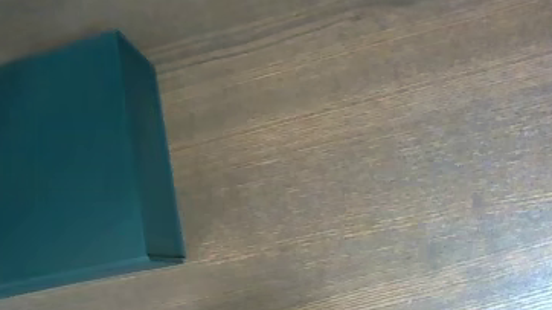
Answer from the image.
Prompt: Can you tell how far the spot at pixel [276, 206] is from the camera?
Options: 42.3cm | 59.7cm | 84.3cm
Response: 42.3cm

Prompt: The spot at pixel [174, 223] is how far from the spot at pixel [61, 200]?
Options: 9.7cm | 5.6cm
Response: 9.7cm

Prompt: depth check: the spot at pixel [61, 200] beyond the spot at pixel [342, 16]?
Options: No | Yes
Response: No

Prompt: What is the depth value of the spot at pixel [311, 32]?
Options: 45.0cm | 9.6cm | 97.4cm | 20.8cm
Response: 45.0cm

Prompt: Let me know whether the spot at pixel [174, 223] is farther from the camera than 82cm.
Options: Yes | No
Response: No

Prompt: Less than 57cm from the camera: is that where the spot at pixel [308, 219] is?
Options: No | Yes
Response: Yes

Prompt: Report the depth value at the spot at pixel [214, 115].
Options: 44.8cm | 92.6cm | 21.7cm | 191.3cm
Response: 44.8cm

